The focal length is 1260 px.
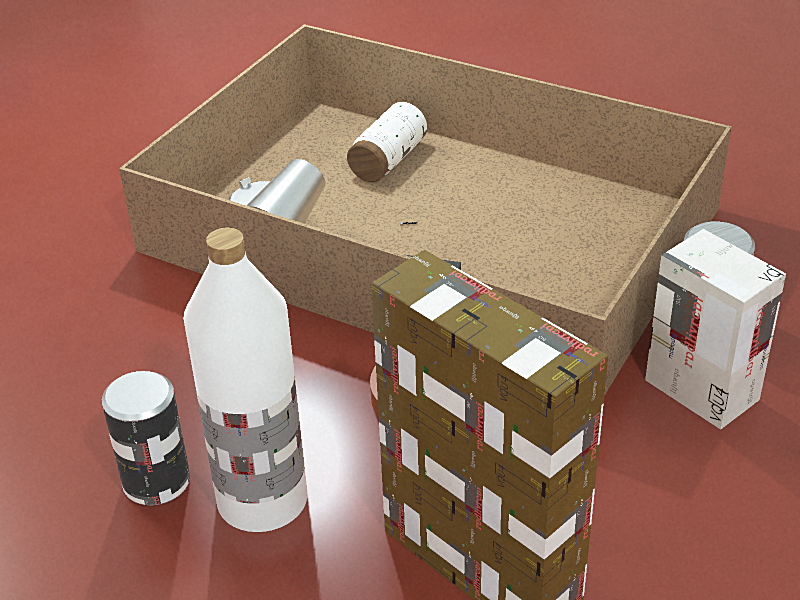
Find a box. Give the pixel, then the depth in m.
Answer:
[485, 433], 0.975 m

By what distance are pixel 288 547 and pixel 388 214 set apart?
533mm

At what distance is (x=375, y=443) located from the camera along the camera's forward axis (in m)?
1.271

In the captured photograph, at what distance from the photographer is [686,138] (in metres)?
1.526

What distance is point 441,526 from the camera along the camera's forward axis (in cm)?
109.6

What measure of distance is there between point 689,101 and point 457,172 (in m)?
0.373

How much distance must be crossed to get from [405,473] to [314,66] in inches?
32.31

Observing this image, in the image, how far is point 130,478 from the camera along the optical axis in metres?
1.191

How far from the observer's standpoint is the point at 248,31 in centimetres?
197.3

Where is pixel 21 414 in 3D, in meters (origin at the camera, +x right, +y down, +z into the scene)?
(-0.396, 0.120, 1.318)

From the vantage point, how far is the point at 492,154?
1673 millimetres

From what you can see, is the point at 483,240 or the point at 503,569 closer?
the point at 503,569

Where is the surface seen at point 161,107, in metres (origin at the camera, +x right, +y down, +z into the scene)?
(-0.341, -0.275, 1.799)

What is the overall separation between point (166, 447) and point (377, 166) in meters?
0.560

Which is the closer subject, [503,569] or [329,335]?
[503,569]

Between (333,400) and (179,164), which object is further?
(179,164)

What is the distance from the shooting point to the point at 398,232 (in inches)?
60.77

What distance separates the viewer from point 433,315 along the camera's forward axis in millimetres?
958
